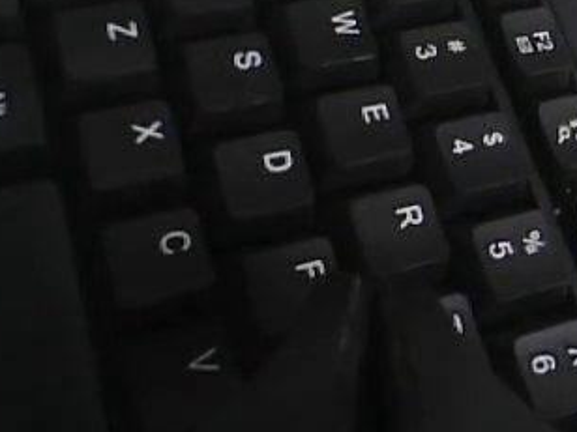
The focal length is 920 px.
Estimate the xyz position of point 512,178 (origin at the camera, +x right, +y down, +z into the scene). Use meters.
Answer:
(0.038, -0.006, 0.156)

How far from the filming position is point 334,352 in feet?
0.31

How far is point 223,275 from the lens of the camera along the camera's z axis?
14.4 centimetres

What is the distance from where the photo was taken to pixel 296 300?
14.3 cm

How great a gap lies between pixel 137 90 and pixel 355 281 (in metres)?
0.06

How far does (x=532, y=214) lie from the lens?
15.5cm

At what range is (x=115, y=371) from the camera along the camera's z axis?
0.451 ft

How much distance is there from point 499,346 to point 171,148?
0.200 ft

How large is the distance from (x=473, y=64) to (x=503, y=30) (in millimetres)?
10

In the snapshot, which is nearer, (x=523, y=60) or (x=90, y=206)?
(x=90, y=206)

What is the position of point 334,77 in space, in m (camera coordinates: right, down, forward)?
(0.008, -0.024, 0.158)

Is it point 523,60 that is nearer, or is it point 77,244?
point 77,244

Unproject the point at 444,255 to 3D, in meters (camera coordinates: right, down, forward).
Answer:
(0.025, 0.006, 0.149)

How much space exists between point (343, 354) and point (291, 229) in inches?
2.20

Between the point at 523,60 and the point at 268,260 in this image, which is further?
the point at 523,60

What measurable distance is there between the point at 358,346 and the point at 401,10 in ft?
0.28

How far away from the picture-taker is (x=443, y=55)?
0.16 meters

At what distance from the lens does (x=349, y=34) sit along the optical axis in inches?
6.31

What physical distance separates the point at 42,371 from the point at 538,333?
0.246 feet

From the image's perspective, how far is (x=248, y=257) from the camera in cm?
14.3

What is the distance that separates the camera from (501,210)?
0.16 m
